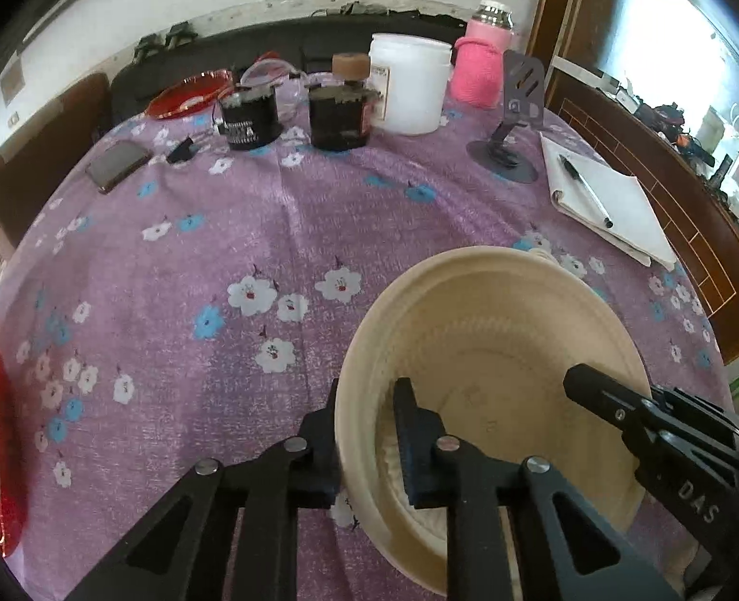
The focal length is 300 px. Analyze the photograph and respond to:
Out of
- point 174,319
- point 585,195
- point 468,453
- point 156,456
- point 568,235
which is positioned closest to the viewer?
point 468,453

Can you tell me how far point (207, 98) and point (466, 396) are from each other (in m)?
0.499

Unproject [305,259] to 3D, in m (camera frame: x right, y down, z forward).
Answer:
(-0.038, -0.025, 0.171)

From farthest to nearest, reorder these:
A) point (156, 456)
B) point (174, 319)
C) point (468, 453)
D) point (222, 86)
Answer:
point (222, 86) → point (174, 319) → point (156, 456) → point (468, 453)

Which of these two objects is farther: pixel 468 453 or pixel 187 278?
pixel 187 278

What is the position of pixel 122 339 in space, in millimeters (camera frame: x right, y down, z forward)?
(-153, 23, 133)

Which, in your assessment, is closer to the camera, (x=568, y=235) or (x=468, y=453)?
(x=468, y=453)

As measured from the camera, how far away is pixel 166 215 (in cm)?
19.1

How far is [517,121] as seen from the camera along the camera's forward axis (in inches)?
8.67

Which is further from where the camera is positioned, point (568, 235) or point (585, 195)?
point (585, 195)

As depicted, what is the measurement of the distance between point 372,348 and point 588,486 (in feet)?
0.407

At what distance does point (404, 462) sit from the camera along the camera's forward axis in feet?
0.237

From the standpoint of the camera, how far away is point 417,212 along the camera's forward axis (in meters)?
0.200

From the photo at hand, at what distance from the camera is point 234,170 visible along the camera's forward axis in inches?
8.81

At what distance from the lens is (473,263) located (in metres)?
0.122

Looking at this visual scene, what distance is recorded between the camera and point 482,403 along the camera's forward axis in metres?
0.130

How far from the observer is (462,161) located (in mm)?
252

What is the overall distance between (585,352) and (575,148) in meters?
0.385

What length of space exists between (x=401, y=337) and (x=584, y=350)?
99 millimetres

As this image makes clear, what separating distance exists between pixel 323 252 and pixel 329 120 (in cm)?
13.8

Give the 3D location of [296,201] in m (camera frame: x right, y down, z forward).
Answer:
(-0.052, -0.071, 0.199)

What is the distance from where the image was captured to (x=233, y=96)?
0.214 meters

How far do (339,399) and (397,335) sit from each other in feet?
0.114
